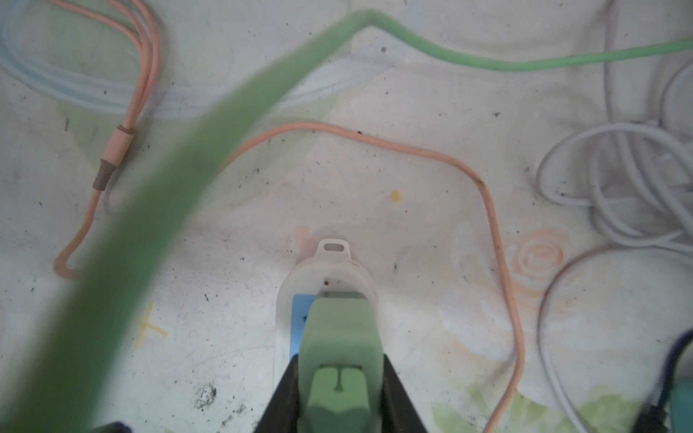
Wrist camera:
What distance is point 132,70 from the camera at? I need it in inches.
approximately 6.0 inches
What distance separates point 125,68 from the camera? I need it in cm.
approximately 15.4 centimetres
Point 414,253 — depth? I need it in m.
approximately 0.142 metres
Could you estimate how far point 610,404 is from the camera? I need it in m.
approximately 0.135 metres
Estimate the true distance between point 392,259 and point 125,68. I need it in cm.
approximately 20.2 centimetres
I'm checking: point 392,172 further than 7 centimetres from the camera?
yes
